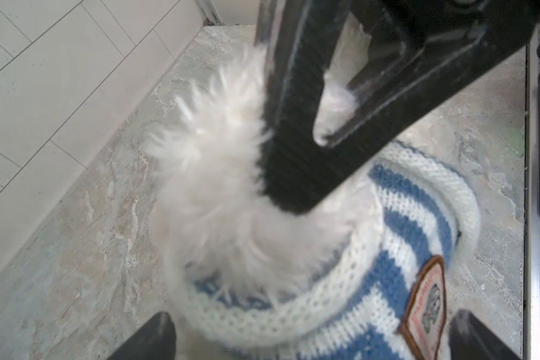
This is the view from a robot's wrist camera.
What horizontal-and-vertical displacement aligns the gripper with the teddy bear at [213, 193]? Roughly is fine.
0.02 metres to the left, 0.05 metres up
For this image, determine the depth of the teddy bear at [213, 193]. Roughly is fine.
0.06 metres
